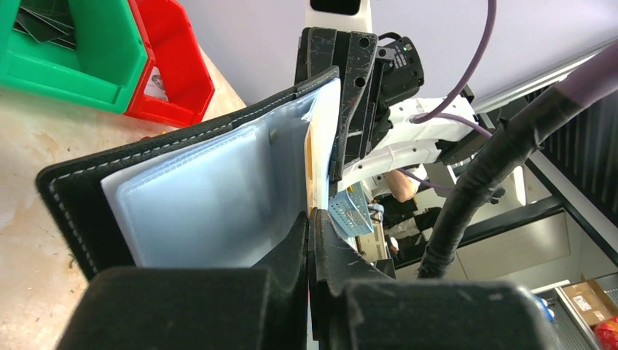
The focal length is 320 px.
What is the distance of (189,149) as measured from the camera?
10.8 cm

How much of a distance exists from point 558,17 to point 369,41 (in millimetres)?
760

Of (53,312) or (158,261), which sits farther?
(53,312)

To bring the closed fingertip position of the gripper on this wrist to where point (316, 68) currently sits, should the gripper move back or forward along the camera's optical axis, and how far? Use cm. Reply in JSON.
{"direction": "forward", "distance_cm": 9.3}

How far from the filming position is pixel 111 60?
323mm

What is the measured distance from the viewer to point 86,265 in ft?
0.314

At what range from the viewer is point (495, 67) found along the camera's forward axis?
80.3 cm

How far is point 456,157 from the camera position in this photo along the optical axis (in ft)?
1.772

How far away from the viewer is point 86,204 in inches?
3.54

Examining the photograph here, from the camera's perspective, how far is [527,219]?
426.3cm

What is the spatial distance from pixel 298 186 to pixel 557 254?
4.980 meters

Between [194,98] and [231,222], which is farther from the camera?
[194,98]

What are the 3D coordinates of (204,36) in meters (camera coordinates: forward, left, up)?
(0.685, 0.240, 0.304)

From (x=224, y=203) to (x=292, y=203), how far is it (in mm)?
40

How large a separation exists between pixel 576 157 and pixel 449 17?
4256 millimetres

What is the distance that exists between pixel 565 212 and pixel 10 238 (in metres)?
5.116

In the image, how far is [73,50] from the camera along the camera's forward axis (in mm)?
334

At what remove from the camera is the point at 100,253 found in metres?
0.096

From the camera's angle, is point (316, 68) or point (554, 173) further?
point (554, 173)

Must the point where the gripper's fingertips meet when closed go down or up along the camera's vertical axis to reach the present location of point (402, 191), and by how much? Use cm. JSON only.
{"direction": "down", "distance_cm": 5.4}

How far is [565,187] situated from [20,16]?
511.3 cm

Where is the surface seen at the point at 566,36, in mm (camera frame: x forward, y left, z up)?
(762, -618, 338)

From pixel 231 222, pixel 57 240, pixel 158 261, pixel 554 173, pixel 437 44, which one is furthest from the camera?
pixel 554 173

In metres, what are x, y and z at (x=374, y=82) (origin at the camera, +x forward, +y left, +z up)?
(0.277, -0.053, 0.082)

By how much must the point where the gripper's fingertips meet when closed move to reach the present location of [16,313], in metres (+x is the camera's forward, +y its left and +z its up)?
(0.060, 0.200, -0.073)

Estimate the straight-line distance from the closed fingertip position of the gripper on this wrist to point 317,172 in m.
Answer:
0.021

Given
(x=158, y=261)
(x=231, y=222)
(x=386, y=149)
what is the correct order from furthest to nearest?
(x=386, y=149) > (x=231, y=222) > (x=158, y=261)
